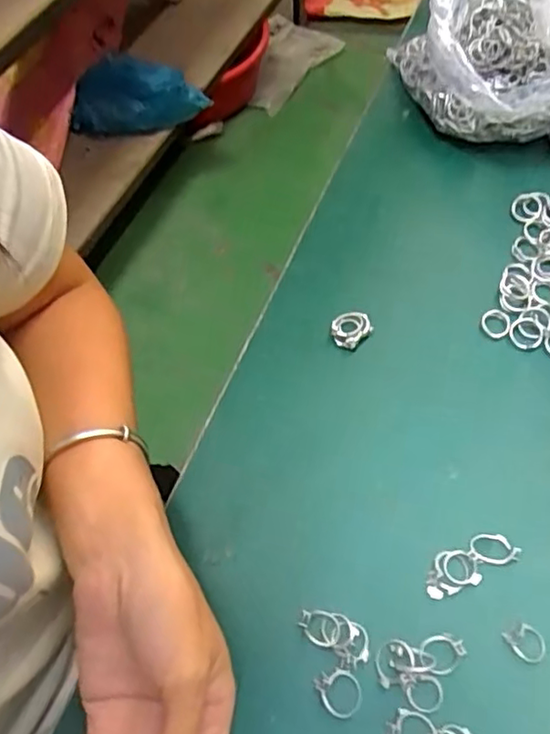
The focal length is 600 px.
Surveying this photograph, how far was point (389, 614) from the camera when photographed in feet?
1.093

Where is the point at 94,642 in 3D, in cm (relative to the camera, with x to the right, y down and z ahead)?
(-8.2, 12.5, 27.8)

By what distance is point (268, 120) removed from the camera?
1647mm

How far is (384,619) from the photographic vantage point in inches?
13.05

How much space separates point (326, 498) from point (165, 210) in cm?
118.8

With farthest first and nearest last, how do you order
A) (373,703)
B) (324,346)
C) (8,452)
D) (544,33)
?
1. (544,33)
2. (324,346)
3. (373,703)
4. (8,452)

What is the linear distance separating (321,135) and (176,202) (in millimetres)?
474

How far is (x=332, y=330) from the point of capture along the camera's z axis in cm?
41.6

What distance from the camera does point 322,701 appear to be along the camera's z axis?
1.025 feet

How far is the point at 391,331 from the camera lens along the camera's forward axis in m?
0.428

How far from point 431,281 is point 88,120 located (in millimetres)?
1118

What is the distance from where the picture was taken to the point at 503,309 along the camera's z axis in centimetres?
42.5

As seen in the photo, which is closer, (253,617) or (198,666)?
(198,666)

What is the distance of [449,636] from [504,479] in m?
0.102

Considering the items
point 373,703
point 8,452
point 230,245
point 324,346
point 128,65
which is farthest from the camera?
point 230,245

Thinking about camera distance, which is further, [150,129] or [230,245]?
[230,245]

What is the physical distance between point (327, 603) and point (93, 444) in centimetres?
15.5

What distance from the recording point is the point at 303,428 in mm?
392

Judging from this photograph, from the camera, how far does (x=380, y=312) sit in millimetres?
431

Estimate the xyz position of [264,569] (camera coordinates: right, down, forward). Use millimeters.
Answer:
(-6, 116, 348)

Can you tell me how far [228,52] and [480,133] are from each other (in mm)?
1054

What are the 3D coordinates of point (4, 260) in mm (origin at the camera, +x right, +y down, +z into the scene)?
(-118, -47, 264)

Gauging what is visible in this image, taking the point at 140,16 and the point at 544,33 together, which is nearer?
the point at 544,33
